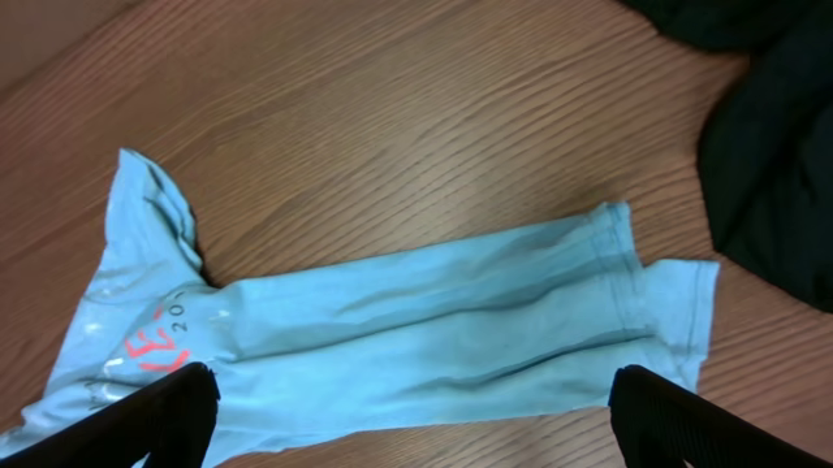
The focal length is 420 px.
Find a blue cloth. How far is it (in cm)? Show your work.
Location: (478, 329)
Endpoints: (79, 304), (708, 332)
Apparent size = √((708 − 79)² + (332 − 304)²) = 630 px
Actual size ≈ 60.9 cm
Depth = focal length × actual size / apparent size = 420 × 60.9 / 630 = 40.6 cm
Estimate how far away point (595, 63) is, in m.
0.369
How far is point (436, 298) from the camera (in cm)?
39.7
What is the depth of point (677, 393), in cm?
7.6
